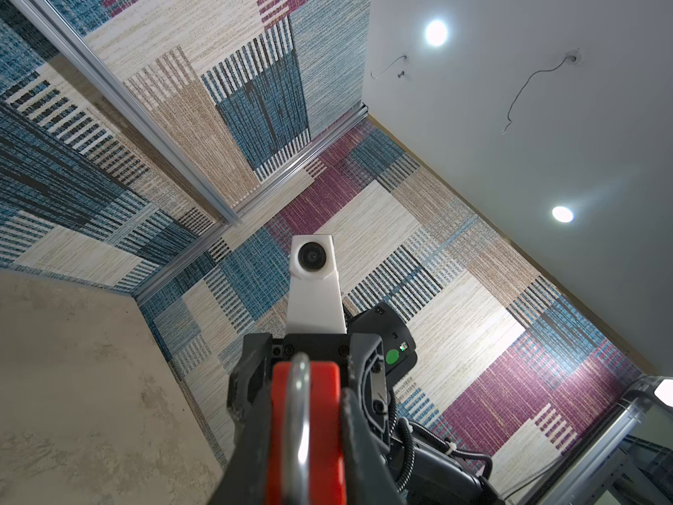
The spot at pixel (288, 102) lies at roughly 71 centimeters from the camera.
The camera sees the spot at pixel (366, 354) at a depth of 17 centimeters.
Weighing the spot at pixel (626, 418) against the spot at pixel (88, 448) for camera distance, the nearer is the spot at pixel (88, 448).
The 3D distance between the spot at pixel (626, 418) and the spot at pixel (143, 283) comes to 129 centimeters.
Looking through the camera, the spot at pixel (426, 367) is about 77 centimeters away.
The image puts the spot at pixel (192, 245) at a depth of 87 centimeters.
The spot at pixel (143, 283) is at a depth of 84 centimeters.
